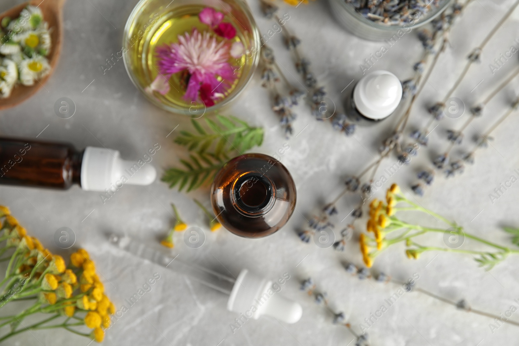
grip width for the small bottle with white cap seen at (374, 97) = 2.6 centimetres.
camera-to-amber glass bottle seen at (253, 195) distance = 16.8 centimetres.
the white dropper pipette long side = 9.6 centimetres.
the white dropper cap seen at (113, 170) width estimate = 1.7 centimetres.
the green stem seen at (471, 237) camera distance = 22.0 centimetres.
